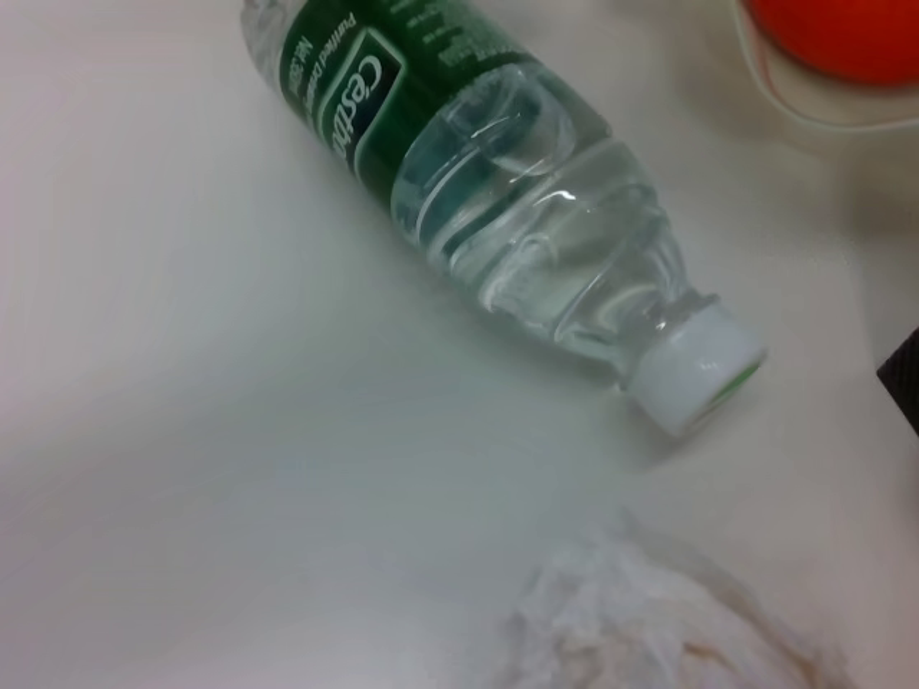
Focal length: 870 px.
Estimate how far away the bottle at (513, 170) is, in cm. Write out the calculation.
Physical span ≈ 5.6 cm
Endpoints: (427, 257), (584, 101)
Span in pixels = √((584 - 427)² + (257 - 101)²) = 221 px
Distance from the camera = focal length × physical span / span in pixels = 870 × 5.6 / 221 = 22.0 cm
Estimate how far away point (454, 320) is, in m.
0.254
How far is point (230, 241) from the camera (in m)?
0.267
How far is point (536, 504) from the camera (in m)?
0.229
